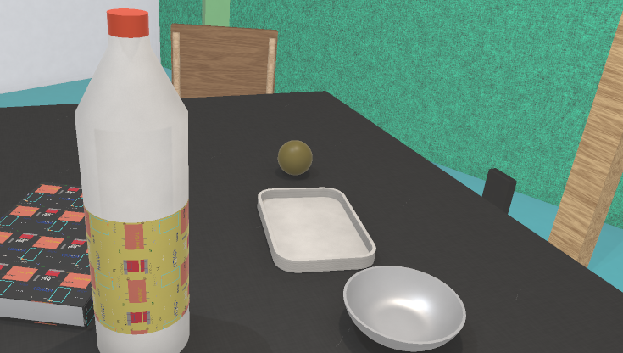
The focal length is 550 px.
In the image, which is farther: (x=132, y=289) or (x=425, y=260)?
(x=425, y=260)

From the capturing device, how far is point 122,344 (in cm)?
49.0

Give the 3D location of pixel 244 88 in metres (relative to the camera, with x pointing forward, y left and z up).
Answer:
(2.283, 0.278, 0.364)

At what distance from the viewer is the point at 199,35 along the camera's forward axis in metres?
2.168

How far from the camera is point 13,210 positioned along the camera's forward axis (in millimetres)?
674

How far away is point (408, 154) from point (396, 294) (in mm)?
449

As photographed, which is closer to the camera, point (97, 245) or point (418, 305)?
point (97, 245)

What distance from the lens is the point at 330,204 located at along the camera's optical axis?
82.0 centimetres

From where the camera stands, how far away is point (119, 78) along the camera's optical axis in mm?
404

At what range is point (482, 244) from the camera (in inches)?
29.96

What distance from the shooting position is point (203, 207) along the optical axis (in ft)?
2.564

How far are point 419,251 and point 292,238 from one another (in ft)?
0.552

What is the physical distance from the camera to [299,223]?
760mm

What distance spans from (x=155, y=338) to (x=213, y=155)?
0.488m

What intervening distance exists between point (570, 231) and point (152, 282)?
216.4 cm

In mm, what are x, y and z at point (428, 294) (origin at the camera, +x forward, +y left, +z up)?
(617, -130, -131)

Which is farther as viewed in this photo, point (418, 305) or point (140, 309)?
point (418, 305)

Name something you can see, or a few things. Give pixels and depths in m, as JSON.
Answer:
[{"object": "bowl", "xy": [403, 308], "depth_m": 0.613}, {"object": "tray", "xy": [314, 230], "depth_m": 0.747}, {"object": "ball", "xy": [295, 157], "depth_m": 0.871}, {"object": "bottle", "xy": [136, 198], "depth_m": 0.428}]
